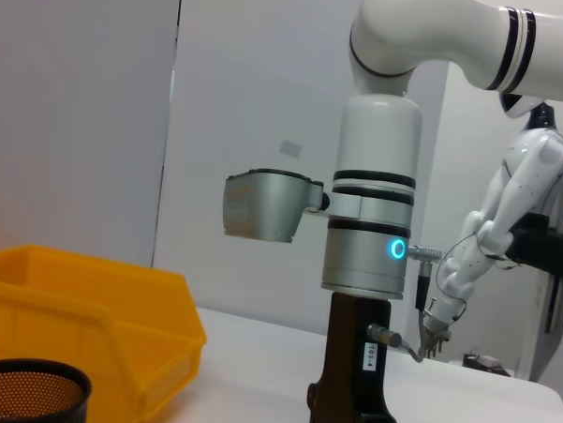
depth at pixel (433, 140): 0.81 m.
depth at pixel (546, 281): 2.04 m.
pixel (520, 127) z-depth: 2.45 m.
